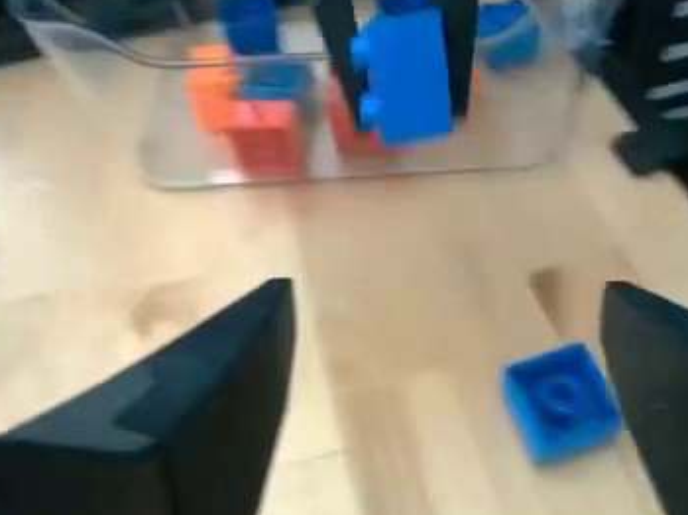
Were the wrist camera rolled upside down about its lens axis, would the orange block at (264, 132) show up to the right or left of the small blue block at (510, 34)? right
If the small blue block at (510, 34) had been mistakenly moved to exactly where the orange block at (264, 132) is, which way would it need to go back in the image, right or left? right
